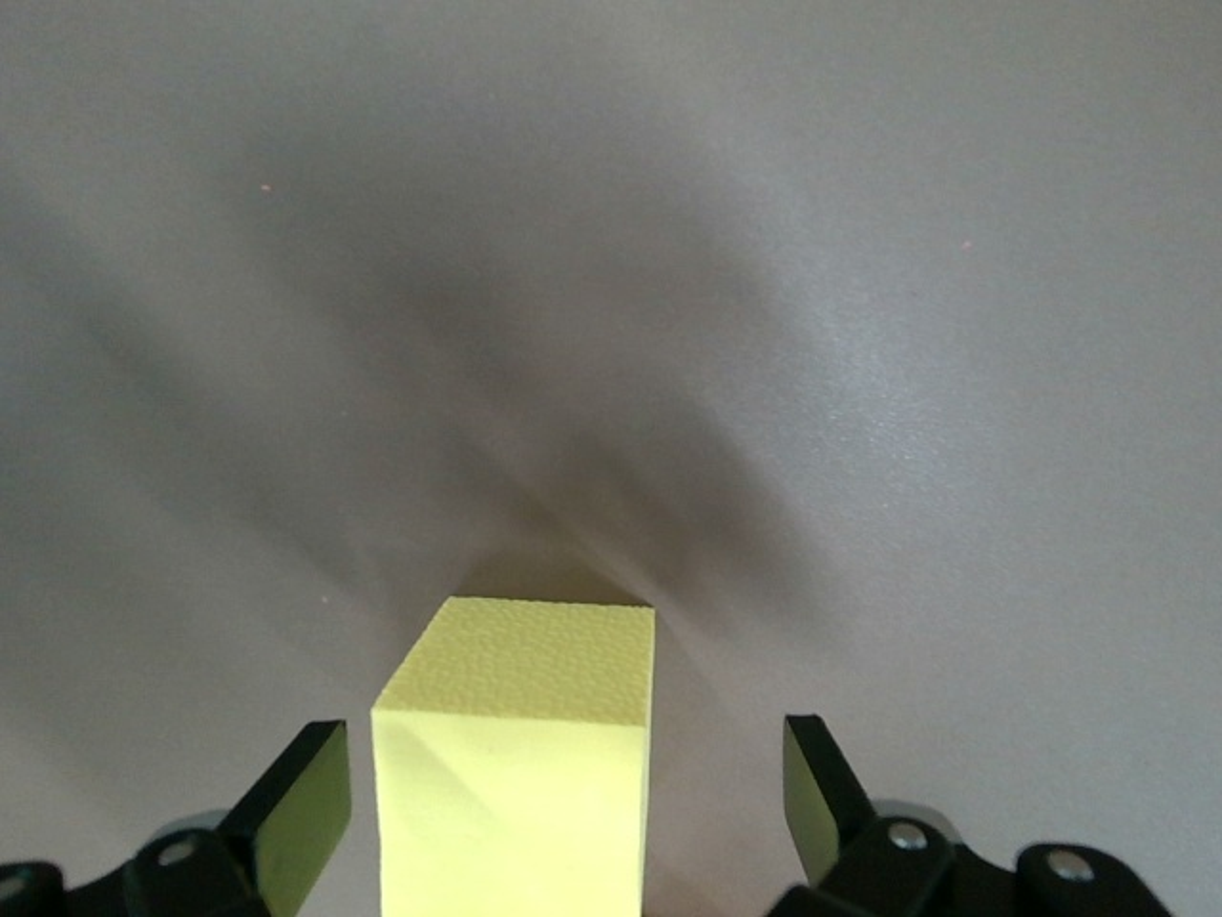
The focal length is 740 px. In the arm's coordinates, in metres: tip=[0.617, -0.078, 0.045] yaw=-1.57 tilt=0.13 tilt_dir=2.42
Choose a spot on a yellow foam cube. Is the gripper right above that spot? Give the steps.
Yellow foam cube: at (520, 755)
Spot straight below the gripper: (567, 730)
Error right in the picture: about -0.009 m
Error up in the picture: about -0.001 m
Picture right, in the arm's axes = (cos(yaw), sin(yaw)) = (cos(-1.57), sin(-1.57)) = (0.001, -1.000)
Picture up, in the arm's axes = (-sin(yaw), cos(yaw)) = (1.000, 0.001)
Move = error right * picture right + error up * picture up = -0.009 * (0.001, -1.000) + (-0.001) * (1.000, 0.001) = (-0.001, 0.009) m
Goal = tip + move = (0.617, -0.078) + (-0.001, 0.009) = (0.616, -0.069) m
Length of the move = sqrt((-0.001)^2 + 0.009^2) = 0.009 m
Lined up (within 0.02 m)? 0.009 < 0.02, so yes
